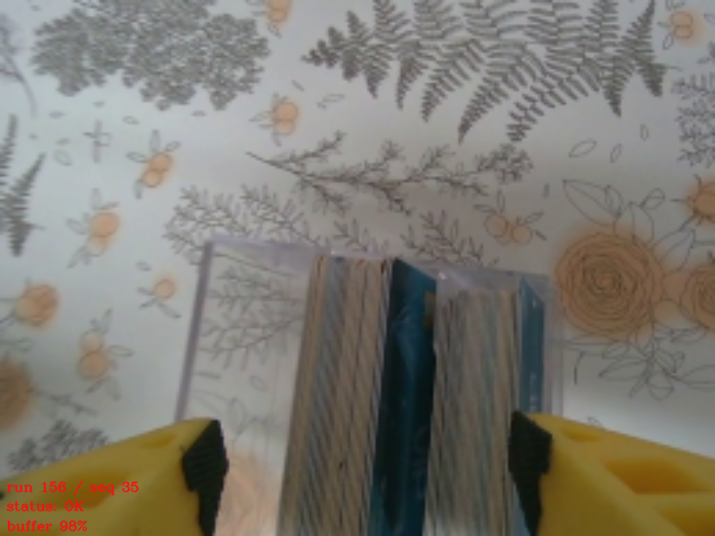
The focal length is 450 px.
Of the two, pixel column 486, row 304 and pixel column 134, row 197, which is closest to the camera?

pixel column 486, row 304

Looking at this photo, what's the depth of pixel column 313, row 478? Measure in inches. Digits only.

4.2

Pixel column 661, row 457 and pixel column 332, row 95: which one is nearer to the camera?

pixel column 661, row 457

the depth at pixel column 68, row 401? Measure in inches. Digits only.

7.3

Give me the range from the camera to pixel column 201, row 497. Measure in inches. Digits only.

3.2

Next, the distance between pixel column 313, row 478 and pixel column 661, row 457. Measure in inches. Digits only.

2.8

